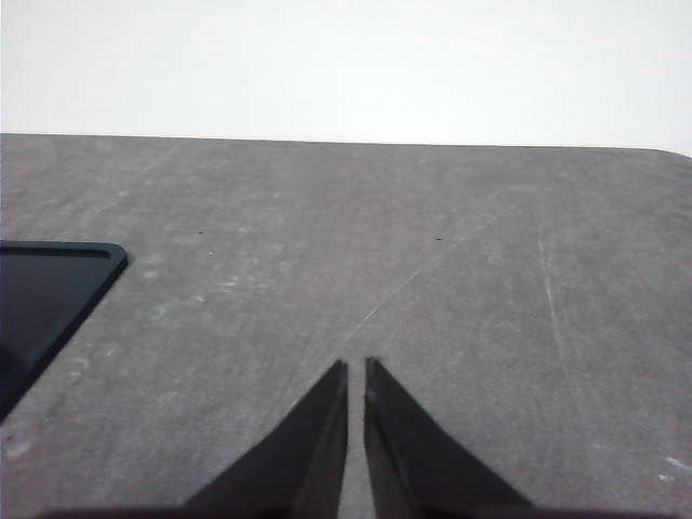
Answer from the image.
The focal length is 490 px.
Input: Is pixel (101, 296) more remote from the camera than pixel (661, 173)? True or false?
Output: false
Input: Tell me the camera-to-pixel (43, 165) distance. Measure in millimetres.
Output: 608 mm
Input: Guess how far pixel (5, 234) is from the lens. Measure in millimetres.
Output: 456 mm
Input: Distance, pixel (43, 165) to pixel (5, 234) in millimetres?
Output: 187 mm
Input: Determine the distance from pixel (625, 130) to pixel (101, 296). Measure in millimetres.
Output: 702 mm
